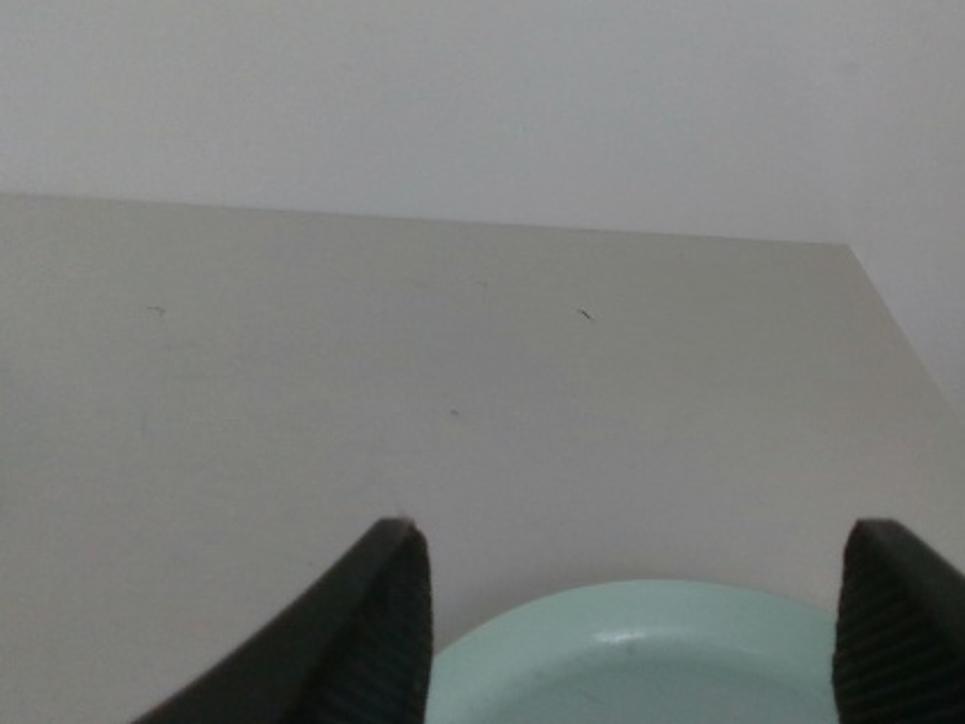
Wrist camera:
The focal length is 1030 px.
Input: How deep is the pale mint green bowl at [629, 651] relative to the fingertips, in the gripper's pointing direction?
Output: Approximately 170 millimeters.
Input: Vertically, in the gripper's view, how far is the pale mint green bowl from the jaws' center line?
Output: Down 140 millimeters.
